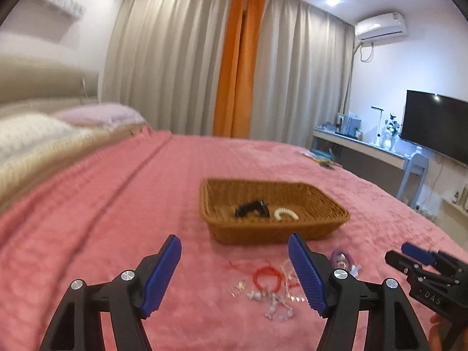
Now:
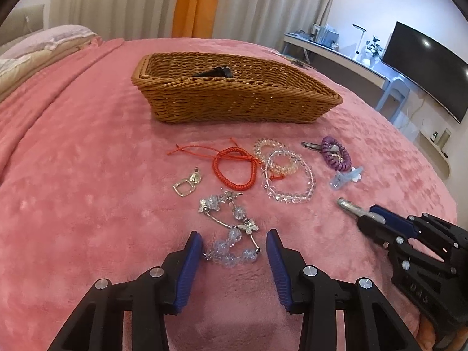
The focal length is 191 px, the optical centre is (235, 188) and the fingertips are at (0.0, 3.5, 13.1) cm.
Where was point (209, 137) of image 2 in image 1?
[251, 256]
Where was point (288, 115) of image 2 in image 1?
[308, 235]
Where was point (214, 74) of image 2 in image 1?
[255, 208]
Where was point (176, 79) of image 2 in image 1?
[230, 219]
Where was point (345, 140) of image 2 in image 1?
[354, 246]
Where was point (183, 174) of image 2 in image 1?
[234, 282]
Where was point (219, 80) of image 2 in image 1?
[259, 222]
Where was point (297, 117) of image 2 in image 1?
[315, 236]
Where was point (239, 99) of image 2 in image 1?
[272, 232]
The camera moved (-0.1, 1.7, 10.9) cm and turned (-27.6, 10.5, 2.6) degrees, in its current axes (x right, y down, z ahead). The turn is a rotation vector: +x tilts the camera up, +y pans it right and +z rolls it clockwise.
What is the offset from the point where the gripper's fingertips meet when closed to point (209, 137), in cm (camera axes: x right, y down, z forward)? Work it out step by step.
Same point in image 1: (251, 256)
Lens distortion: too large to triangulate
Depth by eye ~ 19.8 cm
Right of the camera ~ -2.7 cm
Down from the camera ~ -5.5 cm
From the fingertips = (right, down, depth) - fingertips = (-2.7, -5.5, 19.8) - (0.0, 3.5, 13.1) = (-2.7, -9.0, 6.7) cm
Would the fingertips close on that exact spot? no
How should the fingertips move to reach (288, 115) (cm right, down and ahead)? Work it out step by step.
Same point in image 1: (308, 235)
Lens distortion: too large to triangulate
Depth by eye ~ 24.5 cm
Right of the camera ~ 7.4 cm
Down from the camera ~ -10.2 cm
From the fingertips = (right, down, depth) - fingertips = (7.4, -10.2, 24.5) - (0.0, 3.5, 13.1) = (7.4, -13.7, 11.4) cm
Would the fingertips close on that exact spot? no
